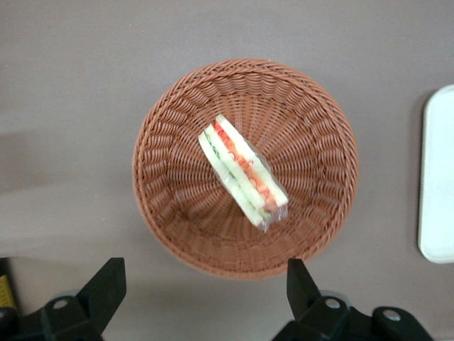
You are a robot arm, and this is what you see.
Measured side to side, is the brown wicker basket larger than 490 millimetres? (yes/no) No
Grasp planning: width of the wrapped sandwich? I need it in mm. Probably around 55 millimetres.
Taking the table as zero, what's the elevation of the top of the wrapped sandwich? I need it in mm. It reaches 131 millimetres.
